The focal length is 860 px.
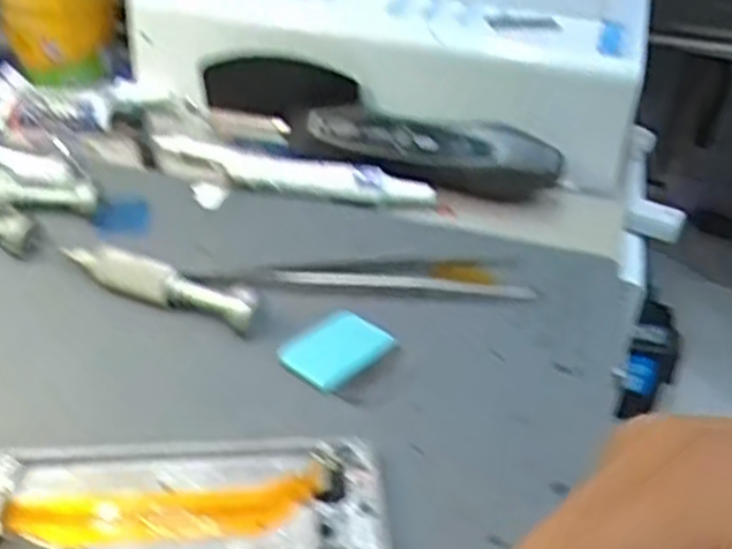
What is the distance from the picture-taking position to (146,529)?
254 mm

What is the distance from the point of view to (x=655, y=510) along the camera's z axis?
146mm

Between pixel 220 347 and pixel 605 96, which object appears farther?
pixel 605 96

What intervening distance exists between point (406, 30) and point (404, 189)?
0.101 meters

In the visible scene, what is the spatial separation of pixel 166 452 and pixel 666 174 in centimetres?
153.8

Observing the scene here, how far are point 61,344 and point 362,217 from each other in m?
0.156

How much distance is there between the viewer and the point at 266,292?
1.149 feet

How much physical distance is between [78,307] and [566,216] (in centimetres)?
25.6

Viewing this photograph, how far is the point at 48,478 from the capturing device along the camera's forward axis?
0.264 m

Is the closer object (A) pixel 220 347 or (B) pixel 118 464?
(B) pixel 118 464

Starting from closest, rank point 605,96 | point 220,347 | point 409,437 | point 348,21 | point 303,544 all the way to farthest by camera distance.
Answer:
point 303,544 → point 409,437 → point 220,347 → point 605,96 → point 348,21

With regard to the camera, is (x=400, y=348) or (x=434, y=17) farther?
(x=434, y=17)

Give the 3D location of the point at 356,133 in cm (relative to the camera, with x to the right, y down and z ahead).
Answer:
(-0.5, -7.3, 44.0)

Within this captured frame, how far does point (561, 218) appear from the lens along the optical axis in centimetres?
46.1

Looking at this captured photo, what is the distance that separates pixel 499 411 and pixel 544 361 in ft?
0.109

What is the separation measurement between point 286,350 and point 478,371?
0.242 ft

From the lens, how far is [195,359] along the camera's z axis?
32.2 centimetres

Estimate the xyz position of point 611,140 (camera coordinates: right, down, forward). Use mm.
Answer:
(146, -80, 504)

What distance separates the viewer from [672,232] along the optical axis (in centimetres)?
91.3

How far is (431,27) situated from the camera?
46.9 cm

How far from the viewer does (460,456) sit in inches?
11.48

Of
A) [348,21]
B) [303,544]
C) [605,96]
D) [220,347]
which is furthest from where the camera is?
[348,21]

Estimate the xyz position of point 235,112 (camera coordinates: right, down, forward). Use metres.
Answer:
(-0.075, -0.093, 0.493)
